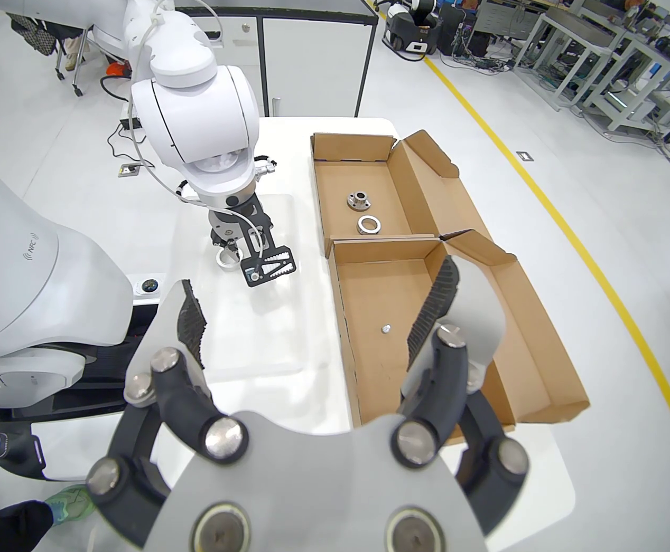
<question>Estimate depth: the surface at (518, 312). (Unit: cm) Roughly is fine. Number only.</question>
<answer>56</answer>
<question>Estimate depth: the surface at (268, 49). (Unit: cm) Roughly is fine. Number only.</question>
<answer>78</answer>
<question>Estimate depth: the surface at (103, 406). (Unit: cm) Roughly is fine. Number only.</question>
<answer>60</answer>
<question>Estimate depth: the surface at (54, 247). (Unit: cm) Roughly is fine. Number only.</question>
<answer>33</answer>
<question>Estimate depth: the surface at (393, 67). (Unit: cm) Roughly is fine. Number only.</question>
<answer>271</answer>
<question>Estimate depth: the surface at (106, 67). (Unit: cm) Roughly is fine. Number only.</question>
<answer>211</answer>
